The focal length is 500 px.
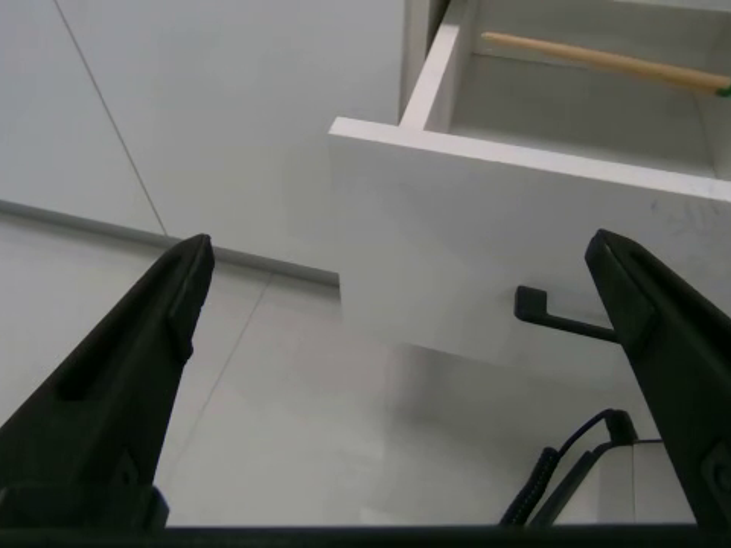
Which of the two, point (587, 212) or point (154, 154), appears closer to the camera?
point (587, 212)

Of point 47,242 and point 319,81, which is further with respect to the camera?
point 47,242

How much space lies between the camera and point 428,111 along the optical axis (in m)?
0.374

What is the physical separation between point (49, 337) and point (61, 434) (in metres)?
0.893

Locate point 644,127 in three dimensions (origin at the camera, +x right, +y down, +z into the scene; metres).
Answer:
(0.327, -0.171, 0.579)

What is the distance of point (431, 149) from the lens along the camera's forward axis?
278mm

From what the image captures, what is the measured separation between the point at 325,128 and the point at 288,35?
106 millimetres

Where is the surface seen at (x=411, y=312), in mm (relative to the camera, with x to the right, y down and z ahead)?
(38, 31, 400)

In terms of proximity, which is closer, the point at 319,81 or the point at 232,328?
the point at 319,81

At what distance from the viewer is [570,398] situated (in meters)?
0.737

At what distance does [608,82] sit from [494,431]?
489mm

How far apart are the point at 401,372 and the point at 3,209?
33.57 inches

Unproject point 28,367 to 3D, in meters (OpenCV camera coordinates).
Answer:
(-0.534, 0.149, 0.790)

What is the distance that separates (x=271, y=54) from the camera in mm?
522

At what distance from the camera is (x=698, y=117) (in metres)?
0.586

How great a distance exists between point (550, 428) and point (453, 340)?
0.385m

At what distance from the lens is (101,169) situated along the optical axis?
2.427ft

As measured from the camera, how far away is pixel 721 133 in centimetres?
52.9

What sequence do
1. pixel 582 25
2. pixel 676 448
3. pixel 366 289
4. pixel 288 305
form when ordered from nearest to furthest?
1. pixel 676 448
2. pixel 366 289
3. pixel 582 25
4. pixel 288 305

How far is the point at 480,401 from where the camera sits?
73.3 centimetres

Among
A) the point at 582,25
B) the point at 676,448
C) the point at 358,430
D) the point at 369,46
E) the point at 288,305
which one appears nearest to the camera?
the point at 676,448

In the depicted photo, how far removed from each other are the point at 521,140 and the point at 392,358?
378mm

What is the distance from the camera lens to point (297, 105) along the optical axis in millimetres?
561
